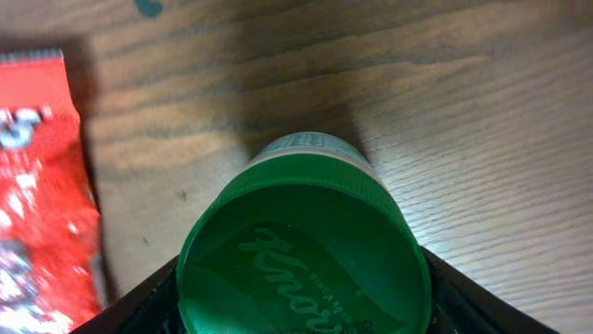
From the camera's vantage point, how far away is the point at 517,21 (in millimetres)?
133

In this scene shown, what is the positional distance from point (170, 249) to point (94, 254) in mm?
41

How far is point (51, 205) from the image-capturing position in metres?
0.144

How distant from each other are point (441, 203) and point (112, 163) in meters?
0.174

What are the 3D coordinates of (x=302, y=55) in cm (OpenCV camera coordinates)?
(0.3, -5.3, 14.4)

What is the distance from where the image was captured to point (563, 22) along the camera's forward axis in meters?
0.132

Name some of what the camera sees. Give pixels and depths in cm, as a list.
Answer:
- green Knorr lid [302, 266]: 7.6 cm

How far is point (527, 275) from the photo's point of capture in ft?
0.520

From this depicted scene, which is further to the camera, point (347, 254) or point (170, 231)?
point (170, 231)

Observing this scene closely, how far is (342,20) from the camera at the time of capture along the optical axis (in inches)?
5.46

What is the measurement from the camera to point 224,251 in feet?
0.252

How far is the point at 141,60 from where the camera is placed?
0.491ft

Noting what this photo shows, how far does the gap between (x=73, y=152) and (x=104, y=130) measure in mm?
19

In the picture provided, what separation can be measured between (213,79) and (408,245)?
119mm

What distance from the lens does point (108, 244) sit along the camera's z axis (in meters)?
0.174

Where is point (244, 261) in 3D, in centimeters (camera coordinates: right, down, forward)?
(-1.3, 2.4, 7.7)

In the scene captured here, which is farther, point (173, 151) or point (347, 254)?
point (173, 151)
